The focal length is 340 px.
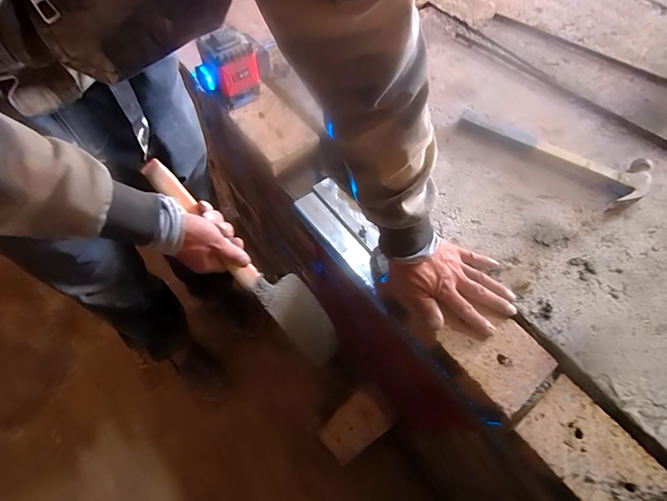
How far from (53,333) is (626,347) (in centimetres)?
148.7

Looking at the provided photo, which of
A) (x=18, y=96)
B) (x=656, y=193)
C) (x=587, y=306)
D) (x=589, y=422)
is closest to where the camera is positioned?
(x=18, y=96)

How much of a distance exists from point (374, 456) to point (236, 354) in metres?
0.485

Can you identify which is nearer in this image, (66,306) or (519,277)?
(519,277)

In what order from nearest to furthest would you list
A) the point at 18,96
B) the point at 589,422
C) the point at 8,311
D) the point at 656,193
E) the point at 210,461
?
1. the point at 18,96
2. the point at 589,422
3. the point at 656,193
4. the point at 210,461
5. the point at 8,311

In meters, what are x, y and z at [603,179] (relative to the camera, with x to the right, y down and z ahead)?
(0.472, -0.124, 0.602)

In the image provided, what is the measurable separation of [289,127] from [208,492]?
974 mm

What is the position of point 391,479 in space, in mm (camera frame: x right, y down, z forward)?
(155, 609, 910)

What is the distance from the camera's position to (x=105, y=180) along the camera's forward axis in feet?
1.211

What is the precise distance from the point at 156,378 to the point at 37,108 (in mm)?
935

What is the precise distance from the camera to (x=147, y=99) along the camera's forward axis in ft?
1.551

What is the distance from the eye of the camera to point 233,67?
61.4 centimetres

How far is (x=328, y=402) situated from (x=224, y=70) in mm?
877

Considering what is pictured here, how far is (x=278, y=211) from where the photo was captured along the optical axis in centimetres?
78.0

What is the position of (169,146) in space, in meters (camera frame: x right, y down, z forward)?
(-0.246, -0.156, 0.520)

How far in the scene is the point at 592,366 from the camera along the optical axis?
0.457 metres

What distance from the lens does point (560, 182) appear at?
60.7 cm

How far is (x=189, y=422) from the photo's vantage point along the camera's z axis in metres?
1.029

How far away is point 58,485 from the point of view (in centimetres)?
95.1

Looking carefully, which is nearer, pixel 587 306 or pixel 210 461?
pixel 587 306

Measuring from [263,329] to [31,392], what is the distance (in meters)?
0.718

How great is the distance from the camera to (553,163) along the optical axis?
2.046 ft
